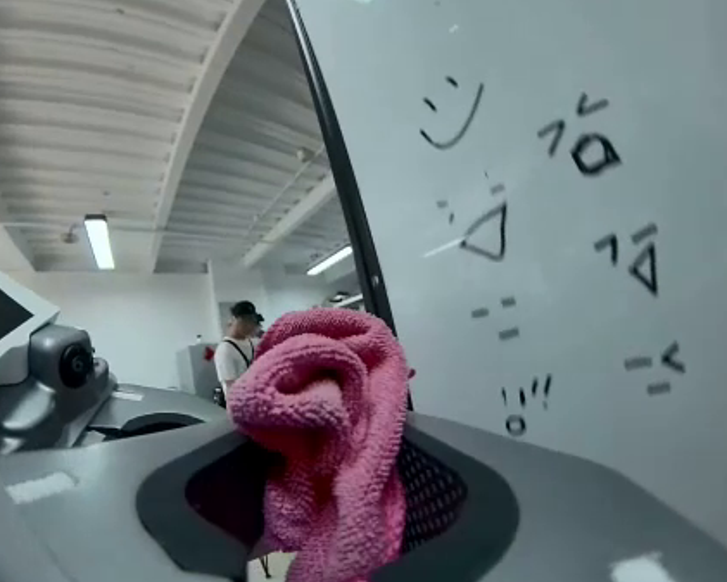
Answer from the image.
**Question:** Tell me: the cloth at pixel (328, 451) or point (311, 251), which is nearer the camera?
**Answer:** the cloth at pixel (328, 451)

**Question:** How far away does point (194, 209) sit from the point where this was shot? Measure in cm.
**Answer:** 235 cm

**Question:** I'd like to know the distance between the cloth at pixel (328, 451) and point (156, 227). Measure in cm.
**Answer:** 303 cm

**Question:** How far away does point (195, 242) sit from the point where this was shot? Measure in cm.
**Answer:** 298 cm

**Question:** Tell me the distance between the camera and point (116, 356). Measure in cm.
**Answer:** 236 cm

**Question:** Straight-line distance, point (195, 242) to point (194, 209)? Measure in cm.
**Answer:** 78 cm

